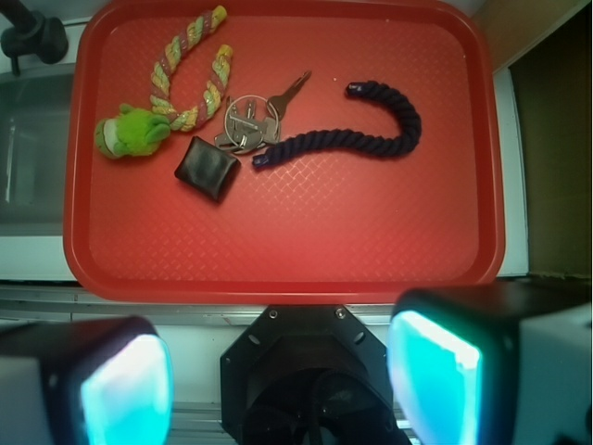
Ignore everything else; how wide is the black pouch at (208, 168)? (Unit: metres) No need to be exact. It measures about 0.05 metres.
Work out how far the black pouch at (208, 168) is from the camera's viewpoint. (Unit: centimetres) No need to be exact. About 27 centimetres from the camera.
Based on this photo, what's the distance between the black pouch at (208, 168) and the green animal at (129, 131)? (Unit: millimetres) Approximately 77 millimetres.
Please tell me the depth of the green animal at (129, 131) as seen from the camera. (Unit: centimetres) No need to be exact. About 26 centimetres from the camera.
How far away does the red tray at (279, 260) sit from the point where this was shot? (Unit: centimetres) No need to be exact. I'd estimate 28 centimetres.
